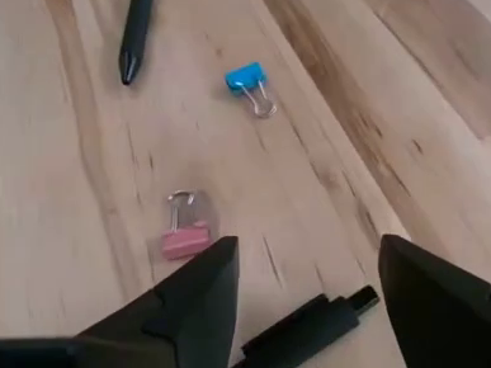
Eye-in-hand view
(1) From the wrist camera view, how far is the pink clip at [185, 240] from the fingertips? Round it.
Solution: 5 cm
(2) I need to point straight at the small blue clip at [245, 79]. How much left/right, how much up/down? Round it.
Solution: 2 cm to the left and 4 cm up
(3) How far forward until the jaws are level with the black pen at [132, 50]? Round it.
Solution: 9 cm
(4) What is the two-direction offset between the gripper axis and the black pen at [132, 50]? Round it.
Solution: 7 cm to the left and 5 cm up
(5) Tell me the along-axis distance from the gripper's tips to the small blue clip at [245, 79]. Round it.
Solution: 8 cm
